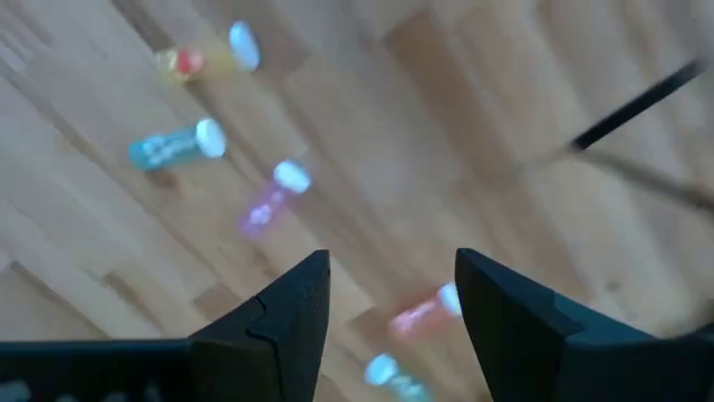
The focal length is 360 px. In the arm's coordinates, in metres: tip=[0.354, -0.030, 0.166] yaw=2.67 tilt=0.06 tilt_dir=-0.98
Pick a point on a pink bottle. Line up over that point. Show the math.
Pink bottle: at (437, 310)
Where the gripper would land: (390, 150)
Offset right in the picture ≈ 0.048 m
Offset up in the picture ≈ -0.153 m
Picture right, in the arm's axes = (cos(yaw), sin(yaw)) = (cos(2.67), sin(2.67)) = (-0.891, 0.454)
Picture up, in the arm's axes = (-sin(yaw), cos(yaw)) = (-0.454, -0.891)
Move = offset right × picture right + offset up × picture up = 0.048 × (-0.891, 0.454) + (-0.153) × (-0.454, -0.891) = (0.027, 0.158) m
Goal = tip + move = (0.354, -0.030) + (0.027, 0.158) = (0.381, 0.128) m
Distance to move = √(0.027² + 0.158²) = 0.160 m
Lined up before moving (within 0.02 m)? 0.160 ≥ 0.02, so no
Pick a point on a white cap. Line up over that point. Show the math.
White cap: at (209, 133)
Where the gripper would land: (390, 150)
Offset right in the picture ≈ -0.130 m
Offset up in the picture ≈ 0.015 m
Picture right, in the arm's axes = (cos(yaw), sin(yaw)) = (cos(2.67), sin(2.67)) = (-0.891, 0.454)
Picture up, in the arm's axes = (-sin(yaw), cos(yaw)) = (-0.454, -0.891)
Move = offset right × picture right + offset up × picture up = -0.130 × (-0.891, 0.454) + 0.015 × (-0.454, -0.891) = (0.109, -0.072) m
Goal = tip + move = (0.354, -0.030) + (0.109, -0.072) = (0.463, -0.102) m
Distance to move = √(0.109² + (-0.072)²) = 0.131 m
Lined up before moving (within 0.02 m)? 0.131 ≥ 0.02, so no
